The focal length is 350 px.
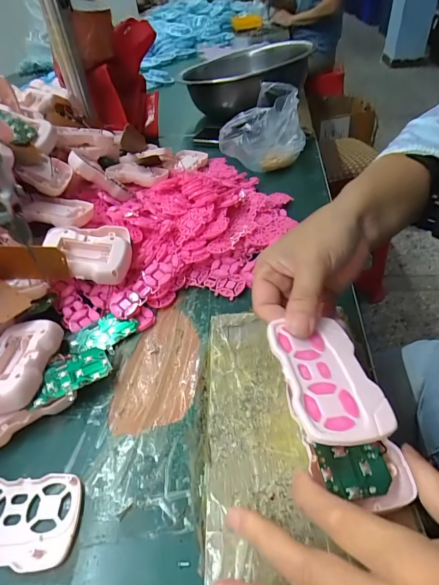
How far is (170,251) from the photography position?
406mm

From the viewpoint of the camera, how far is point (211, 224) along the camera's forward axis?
1.387 feet

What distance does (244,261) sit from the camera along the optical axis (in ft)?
1.361

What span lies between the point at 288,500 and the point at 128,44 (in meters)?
0.732

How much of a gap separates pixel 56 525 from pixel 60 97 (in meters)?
0.573

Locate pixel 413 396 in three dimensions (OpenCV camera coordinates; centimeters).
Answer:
(22.2, 11.9, 40.4)

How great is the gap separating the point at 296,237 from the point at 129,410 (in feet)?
0.634

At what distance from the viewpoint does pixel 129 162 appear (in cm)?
54.9

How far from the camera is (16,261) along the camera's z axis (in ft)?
1.132

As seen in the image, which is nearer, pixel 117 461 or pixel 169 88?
pixel 117 461

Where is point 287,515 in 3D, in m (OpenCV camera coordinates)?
(0.039, 0.130, 0.205)

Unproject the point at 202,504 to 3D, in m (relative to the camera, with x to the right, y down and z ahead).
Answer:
(-0.010, 0.130, 0.216)

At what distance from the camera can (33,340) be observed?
1.010 ft

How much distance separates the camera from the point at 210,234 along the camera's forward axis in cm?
41.6

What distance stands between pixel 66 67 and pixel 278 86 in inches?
13.88

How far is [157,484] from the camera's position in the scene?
24.7 cm

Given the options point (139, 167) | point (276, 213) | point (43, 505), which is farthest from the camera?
point (139, 167)

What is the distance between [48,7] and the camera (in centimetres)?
48.9

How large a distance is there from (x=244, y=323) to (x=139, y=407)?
115mm

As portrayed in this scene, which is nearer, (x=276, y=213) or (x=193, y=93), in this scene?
(x=276, y=213)

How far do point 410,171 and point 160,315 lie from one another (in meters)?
0.269

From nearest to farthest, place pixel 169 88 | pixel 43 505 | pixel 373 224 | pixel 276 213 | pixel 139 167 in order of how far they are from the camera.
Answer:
pixel 43 505 → pixel 373 224 → pixel 276 213 → pixel 139 167 → pixel 169 88

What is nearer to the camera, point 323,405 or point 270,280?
point 323,405
